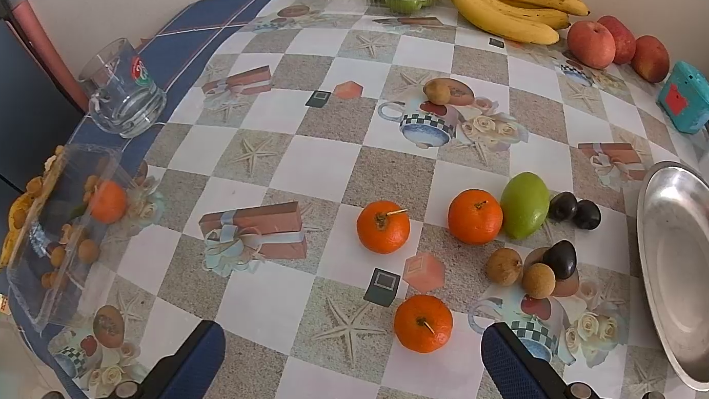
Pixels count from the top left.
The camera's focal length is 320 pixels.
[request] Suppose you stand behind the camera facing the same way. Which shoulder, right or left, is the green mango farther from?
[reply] left
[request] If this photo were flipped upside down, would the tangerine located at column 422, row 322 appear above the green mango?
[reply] yes
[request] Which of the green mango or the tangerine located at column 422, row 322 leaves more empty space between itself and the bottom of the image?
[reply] the green mango
